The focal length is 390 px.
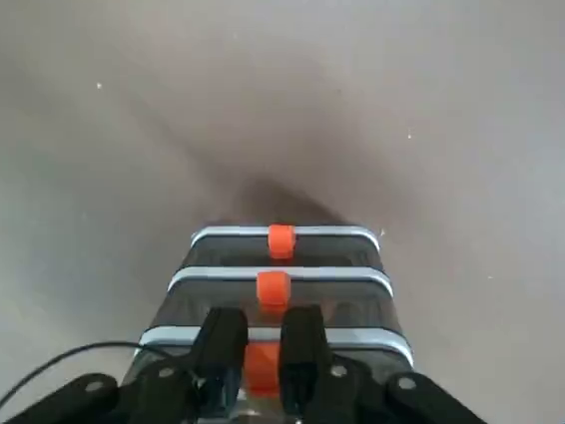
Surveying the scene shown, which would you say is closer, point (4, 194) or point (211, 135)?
point (211, 135)

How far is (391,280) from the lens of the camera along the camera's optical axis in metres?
0.28

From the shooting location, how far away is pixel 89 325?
0.32 meters

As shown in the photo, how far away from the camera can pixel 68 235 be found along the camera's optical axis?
28.3 centimetres

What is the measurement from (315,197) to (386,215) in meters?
0.05

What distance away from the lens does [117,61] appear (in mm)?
226

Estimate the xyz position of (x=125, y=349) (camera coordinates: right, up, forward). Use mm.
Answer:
(-134, -118, 333)

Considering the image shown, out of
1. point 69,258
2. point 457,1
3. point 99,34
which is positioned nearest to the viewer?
point 457,1

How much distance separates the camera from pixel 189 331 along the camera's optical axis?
0.18 metres

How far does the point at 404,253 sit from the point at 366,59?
0.437 ft

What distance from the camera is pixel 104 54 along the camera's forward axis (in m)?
0.23

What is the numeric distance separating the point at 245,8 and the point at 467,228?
196 millimetres

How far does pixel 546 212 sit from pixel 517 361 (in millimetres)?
134

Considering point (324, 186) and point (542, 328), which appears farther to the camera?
point (542, 328)

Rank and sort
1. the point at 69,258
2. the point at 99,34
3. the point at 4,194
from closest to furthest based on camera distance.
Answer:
the point at 99,34, the point at 4,194, the point at 69,258

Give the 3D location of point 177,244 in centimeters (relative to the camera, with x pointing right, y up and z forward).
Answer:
(-7.6, -2.4, 28.0)

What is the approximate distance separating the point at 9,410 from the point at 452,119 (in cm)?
46.9

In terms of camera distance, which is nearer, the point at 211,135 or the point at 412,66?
the point at 412,66

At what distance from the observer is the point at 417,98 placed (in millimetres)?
222

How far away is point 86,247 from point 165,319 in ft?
0.43

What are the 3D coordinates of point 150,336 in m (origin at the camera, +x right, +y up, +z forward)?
(-0.061, -0.058, 0.180)

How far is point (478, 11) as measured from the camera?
0.20 m

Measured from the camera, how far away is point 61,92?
0.24 metres
